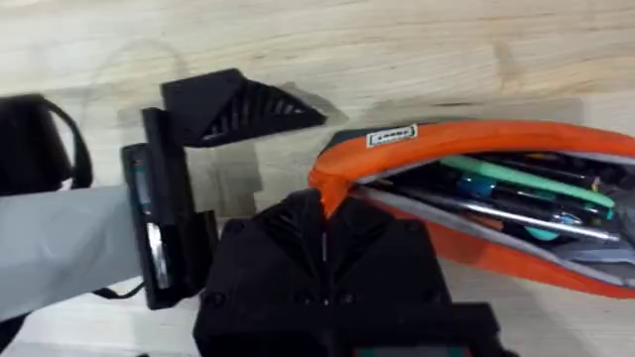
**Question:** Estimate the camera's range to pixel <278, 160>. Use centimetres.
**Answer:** 33.0

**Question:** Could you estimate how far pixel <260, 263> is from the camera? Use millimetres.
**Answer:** 126

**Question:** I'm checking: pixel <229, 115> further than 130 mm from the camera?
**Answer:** Yes.

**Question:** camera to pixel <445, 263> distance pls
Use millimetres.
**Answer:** 300

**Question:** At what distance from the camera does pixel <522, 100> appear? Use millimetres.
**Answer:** 283

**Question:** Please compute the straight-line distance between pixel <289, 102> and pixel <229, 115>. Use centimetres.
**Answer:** 3.9

